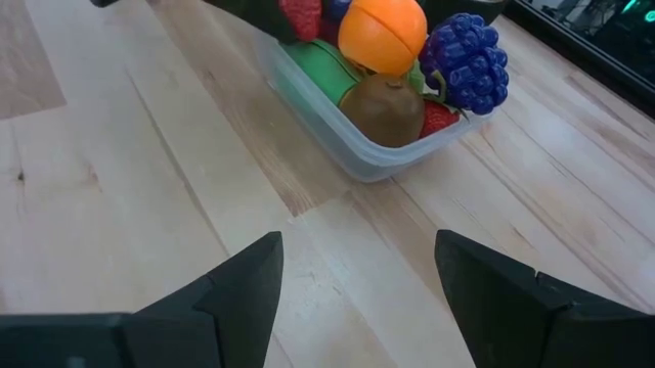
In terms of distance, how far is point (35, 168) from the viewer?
0.190 meters

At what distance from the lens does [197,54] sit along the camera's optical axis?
0.274 metres

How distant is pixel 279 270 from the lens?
97 mm

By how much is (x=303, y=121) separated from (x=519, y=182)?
0.177 m

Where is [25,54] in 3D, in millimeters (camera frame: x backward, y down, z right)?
(-238, -95, -219)

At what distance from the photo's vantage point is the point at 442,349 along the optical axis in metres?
0.177

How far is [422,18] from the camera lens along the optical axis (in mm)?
193

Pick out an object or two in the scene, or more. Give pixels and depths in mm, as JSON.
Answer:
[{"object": "tupperware", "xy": [352, 143], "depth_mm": 185}]

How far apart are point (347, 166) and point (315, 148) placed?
0.031 metres

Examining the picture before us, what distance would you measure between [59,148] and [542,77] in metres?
0.444

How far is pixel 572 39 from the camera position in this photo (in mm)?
389

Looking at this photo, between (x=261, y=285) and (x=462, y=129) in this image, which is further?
(x=462, y=129)

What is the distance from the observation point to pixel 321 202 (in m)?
0.216

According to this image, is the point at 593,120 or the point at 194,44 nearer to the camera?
the point at 194,44

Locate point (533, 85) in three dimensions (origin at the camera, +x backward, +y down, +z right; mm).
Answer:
(-351, -108, 218)

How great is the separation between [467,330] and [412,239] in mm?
128

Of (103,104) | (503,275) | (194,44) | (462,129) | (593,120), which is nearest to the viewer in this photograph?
(503,275)

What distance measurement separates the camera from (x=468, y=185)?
0.249 meters
